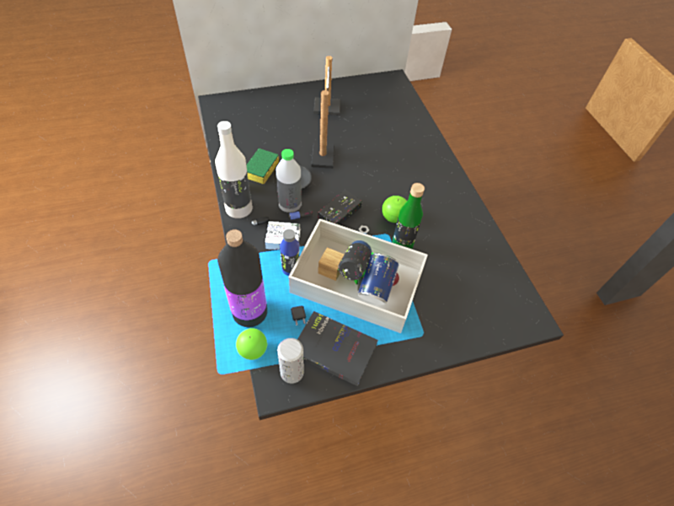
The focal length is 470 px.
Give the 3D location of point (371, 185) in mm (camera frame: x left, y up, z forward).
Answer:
(-105, 206, 1457)

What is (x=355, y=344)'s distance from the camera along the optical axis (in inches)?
44.39

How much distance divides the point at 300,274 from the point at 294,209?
0.733 ft

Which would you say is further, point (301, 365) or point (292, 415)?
point (292, 415)

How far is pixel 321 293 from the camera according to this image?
1165 millimetres

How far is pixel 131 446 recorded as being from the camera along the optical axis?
5.520ft

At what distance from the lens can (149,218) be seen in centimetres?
227.6

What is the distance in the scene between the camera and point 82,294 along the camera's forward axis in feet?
6.635

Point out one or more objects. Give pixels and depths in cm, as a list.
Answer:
- can [291, 360]: 97.9 cm
- jar [355, 260]: 112.1 cm
- bottle [232, 174]: 121.8 cm
- charger [298, 314]: 116.7 cm

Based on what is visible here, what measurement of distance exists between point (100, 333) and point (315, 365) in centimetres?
122.3

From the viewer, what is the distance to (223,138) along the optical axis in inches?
45.27

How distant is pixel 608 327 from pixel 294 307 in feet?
5.140

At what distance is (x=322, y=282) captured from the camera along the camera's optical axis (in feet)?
4.070

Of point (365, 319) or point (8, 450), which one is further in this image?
point (8, 450)

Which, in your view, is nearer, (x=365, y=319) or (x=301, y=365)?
(x=301, y=365)

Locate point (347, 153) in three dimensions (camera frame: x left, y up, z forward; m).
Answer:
(-0.034, 0.320, 1.534)

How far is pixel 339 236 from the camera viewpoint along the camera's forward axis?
129.3 centimetres

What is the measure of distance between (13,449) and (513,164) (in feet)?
8.517
